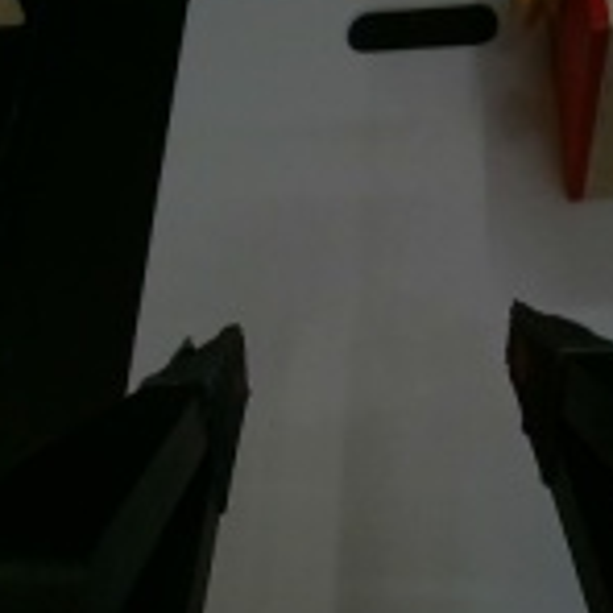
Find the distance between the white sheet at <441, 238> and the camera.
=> Approx. 30.2 centimeters
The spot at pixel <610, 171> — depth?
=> Approx. 27.9 centimeters
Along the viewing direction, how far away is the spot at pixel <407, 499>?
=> Approx. 26.5 centimeters
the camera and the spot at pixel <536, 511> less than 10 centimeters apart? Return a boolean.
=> False
